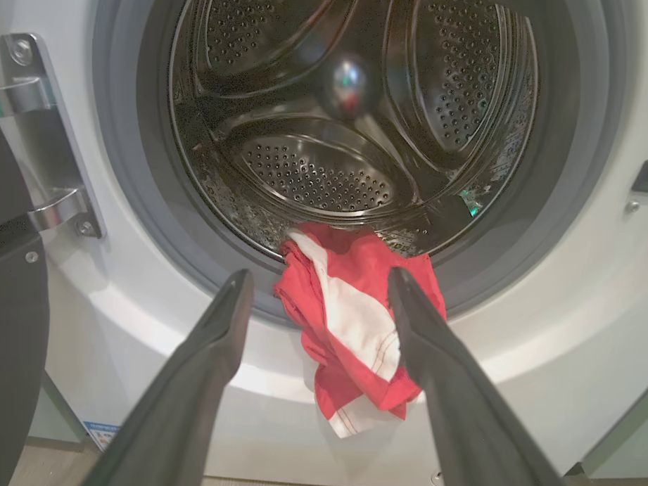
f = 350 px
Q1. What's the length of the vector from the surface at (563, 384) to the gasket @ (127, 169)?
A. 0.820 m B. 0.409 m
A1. B

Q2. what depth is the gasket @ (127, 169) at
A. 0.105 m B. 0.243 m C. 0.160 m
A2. B

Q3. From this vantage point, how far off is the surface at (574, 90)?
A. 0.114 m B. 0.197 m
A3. B

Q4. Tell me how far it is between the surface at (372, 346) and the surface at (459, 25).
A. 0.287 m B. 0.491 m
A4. B

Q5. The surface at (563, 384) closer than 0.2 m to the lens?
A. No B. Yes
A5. A

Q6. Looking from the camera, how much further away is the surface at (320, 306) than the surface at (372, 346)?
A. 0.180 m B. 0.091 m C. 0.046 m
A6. C

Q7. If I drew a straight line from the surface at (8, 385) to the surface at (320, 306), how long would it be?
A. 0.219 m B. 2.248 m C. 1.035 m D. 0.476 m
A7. A

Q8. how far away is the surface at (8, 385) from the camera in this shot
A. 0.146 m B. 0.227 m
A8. B

